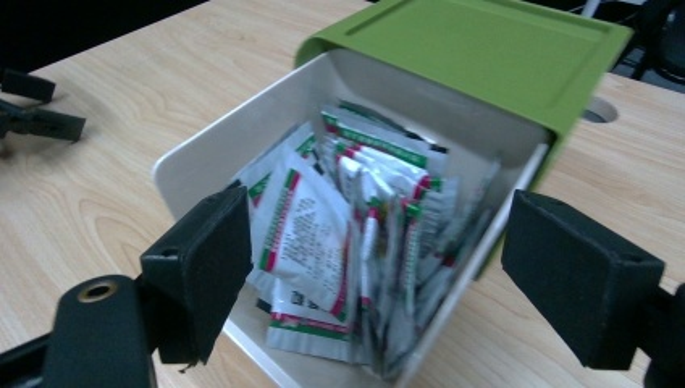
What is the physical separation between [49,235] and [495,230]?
31.3 cm

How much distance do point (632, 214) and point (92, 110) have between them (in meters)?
0.512

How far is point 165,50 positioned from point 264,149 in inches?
13.85

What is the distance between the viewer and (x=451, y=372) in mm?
201

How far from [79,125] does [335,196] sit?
28.1cm

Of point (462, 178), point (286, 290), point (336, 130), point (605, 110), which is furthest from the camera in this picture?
point (605, 110)

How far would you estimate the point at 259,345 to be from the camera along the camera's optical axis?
0.518 feet

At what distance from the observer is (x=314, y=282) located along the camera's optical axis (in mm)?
168

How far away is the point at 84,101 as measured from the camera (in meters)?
0.382

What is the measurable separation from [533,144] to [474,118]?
3.1 cm

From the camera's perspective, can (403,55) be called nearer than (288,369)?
No

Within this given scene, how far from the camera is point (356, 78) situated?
21.4 cm

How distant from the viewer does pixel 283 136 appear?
0.206 m

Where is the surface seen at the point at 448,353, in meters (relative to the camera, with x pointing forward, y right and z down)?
(0.208, 0.063, 0.095)

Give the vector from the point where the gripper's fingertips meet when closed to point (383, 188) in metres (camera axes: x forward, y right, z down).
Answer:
(0.079, 0.014, -0.009)

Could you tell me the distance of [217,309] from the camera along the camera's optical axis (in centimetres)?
7.6

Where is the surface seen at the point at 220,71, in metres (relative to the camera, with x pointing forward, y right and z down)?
(0.416, -0.144, -0.145)

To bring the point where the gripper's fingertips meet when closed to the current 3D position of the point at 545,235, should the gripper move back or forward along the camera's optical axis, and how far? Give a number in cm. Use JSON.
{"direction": "back", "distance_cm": 3.2}

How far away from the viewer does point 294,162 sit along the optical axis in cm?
18.8

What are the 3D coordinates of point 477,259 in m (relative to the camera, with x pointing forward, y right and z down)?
(0.108, 0.042, 0.020)

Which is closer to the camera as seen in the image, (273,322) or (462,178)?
(273,322)

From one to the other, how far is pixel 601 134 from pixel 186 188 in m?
0.369

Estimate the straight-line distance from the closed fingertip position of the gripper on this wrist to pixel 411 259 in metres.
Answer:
0.057

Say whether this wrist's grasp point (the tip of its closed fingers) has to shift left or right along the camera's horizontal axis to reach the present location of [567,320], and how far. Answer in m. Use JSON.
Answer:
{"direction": "right", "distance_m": 0.039}

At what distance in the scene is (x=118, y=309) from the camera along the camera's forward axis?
0.056 metres

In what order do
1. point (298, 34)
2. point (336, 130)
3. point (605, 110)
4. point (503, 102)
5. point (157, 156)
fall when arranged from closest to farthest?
point (503, 102) < point (336, 130) < point (157, 156) < point (605, 110) < point (298, 34)
